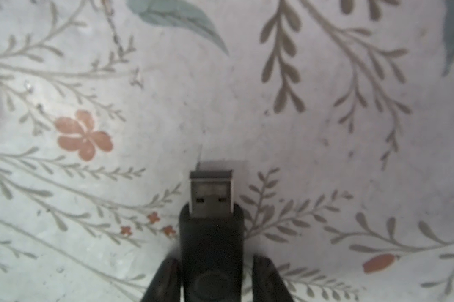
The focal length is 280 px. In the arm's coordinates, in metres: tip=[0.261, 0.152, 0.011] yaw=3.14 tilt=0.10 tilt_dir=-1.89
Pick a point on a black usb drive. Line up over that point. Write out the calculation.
Black usb drive: pixel (211, 248)
Where the gripper would land: (218, 276)
Error right in the image ≈ -0.002 m
Error up in the image ≈ 0.016 m
Image right, in the arm's axes = (cos(yaw), sin(yaw)) = (cos(3.14), sin(3.14)) = (-1.000, 0.002)
Image up, in the arm's axes = (-sin(yaw), cos(yaw)) = (-0.002, -1.000)
Move = error right · image right + error up · image up = -0.002 · (-1.000, 0.002) + 0.016 · (-0.002, -1.000) = (0.002, -0.016) m
New position = tip + move = (0.261, 0.152) + (0.002, -0.016) = (0.263, 0.136) m
Length of the move = √(0.002² + (-0.016)²) = 0.016 m
Lined up before moving (within 0.02 m)? 0.016 < 0.02, so yes
